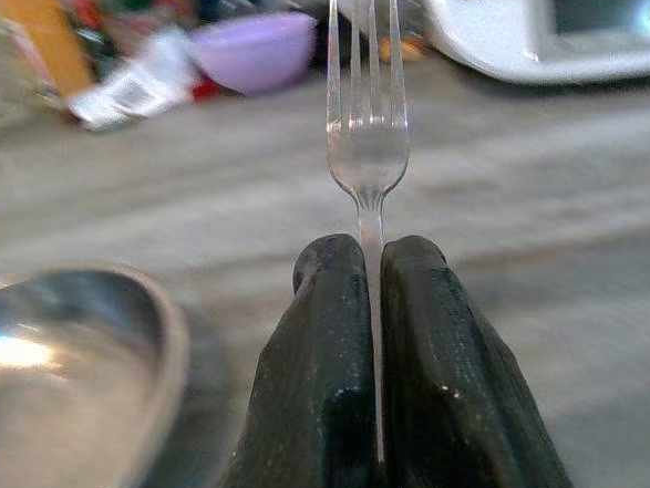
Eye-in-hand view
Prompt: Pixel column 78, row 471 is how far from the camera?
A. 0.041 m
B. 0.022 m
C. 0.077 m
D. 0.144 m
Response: D.

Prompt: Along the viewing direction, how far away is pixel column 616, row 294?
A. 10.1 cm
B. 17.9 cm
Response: B.

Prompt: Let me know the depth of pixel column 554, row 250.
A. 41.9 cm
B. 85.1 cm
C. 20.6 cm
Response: C.

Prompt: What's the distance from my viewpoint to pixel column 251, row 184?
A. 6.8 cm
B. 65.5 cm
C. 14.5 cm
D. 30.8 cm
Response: D.

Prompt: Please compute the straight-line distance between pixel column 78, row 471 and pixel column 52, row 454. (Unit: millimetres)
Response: 16 mm

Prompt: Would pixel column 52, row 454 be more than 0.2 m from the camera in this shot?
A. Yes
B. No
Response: B.

